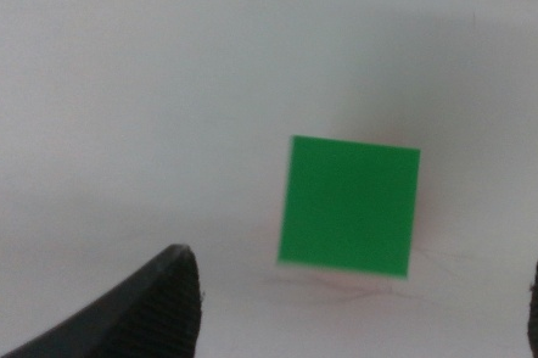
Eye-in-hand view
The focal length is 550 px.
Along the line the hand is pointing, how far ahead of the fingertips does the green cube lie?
roughly 84mm
